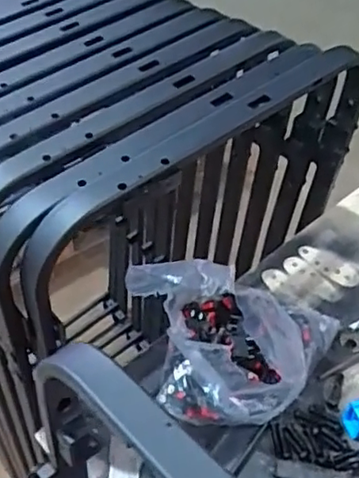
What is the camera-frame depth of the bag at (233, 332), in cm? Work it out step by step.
Edge pixels: (126, 276), (339, 328)
Real size across the line of sight ≈ 25.3 cm
Apparent size = √((339 - 126)² + (328 - 276)²) = 219 px
Focal length ≈ 610 px
Distance = focal length · real size / apparent size = 610 · 25.3 / 219 = 70.5 cm
